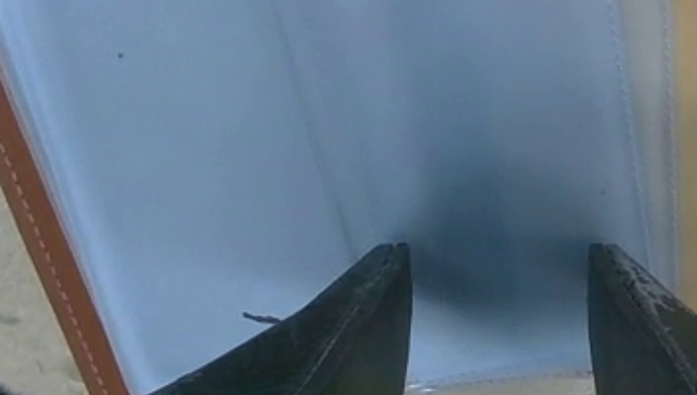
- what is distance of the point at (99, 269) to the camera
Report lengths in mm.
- 177 millimetres.
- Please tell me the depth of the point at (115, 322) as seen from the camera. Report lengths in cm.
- 18.3 centimetres.
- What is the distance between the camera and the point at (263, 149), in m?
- 0.156 metres.
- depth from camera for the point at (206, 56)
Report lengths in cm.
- 15.1 centimetres.
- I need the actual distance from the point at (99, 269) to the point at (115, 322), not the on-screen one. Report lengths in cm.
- 1.2 centimetres.
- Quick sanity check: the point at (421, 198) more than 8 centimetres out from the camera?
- Yes.
